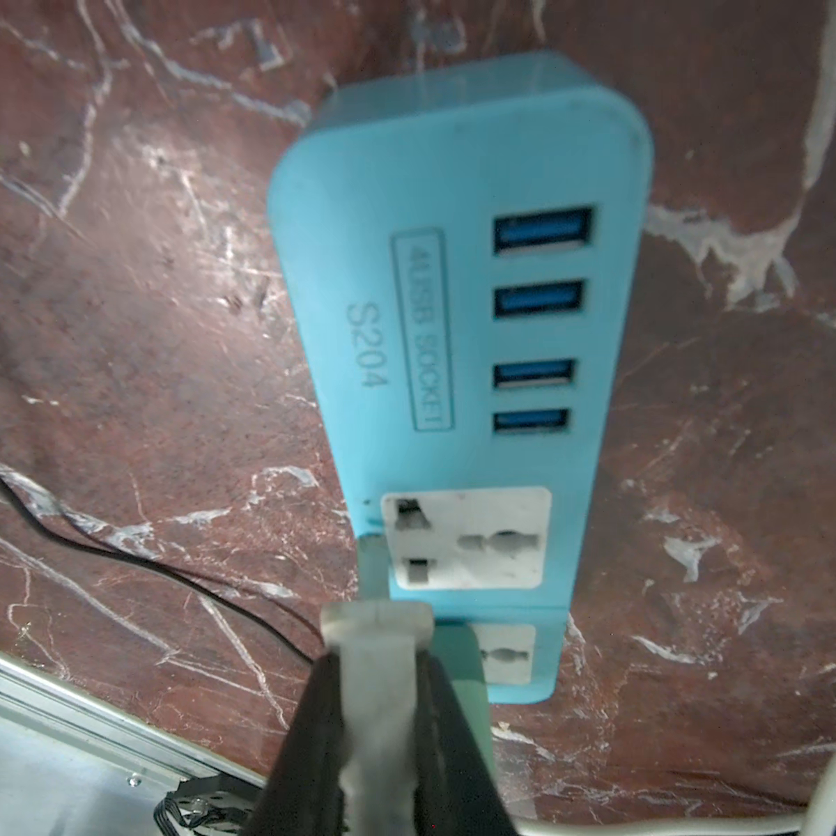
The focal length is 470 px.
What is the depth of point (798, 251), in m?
0.090
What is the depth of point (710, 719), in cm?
22.0
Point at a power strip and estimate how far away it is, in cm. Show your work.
Location: (459, 387)
Endpoints: (302, 338), (610, 392)
Size in pixels = √((610 − 302)² + (392 − 338)²) = 313 px
Actual size ≈ 5.0 cm
Depth = focal length × actual size / size in pixels = 470 × 5.0 / 313 = 7.5 cm
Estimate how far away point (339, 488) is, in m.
0.142
